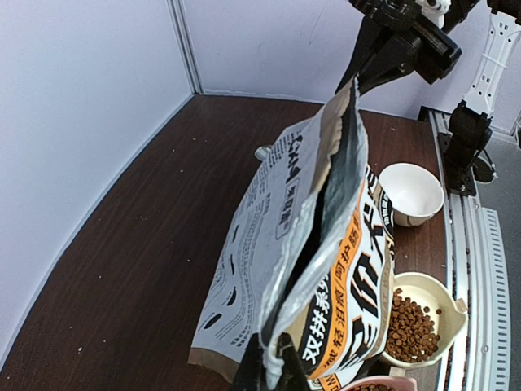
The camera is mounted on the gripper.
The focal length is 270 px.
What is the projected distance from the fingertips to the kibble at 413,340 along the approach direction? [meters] Approximately 0.125 meters.
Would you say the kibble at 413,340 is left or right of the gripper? Going by the photo, right.
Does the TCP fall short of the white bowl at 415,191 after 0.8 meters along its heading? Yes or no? No
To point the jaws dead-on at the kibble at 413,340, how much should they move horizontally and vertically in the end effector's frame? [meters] The in-plane displacement from the gripper axis to the kibble at 413,340 amounts to 0.180 meters to the right and 0.184 meters down.
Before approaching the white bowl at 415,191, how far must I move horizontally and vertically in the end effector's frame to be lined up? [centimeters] Go 25.9 centimeters to the right and 7.5 centimeters down.
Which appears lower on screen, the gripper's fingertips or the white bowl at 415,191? The gripper's fingertips are lower in the picture.
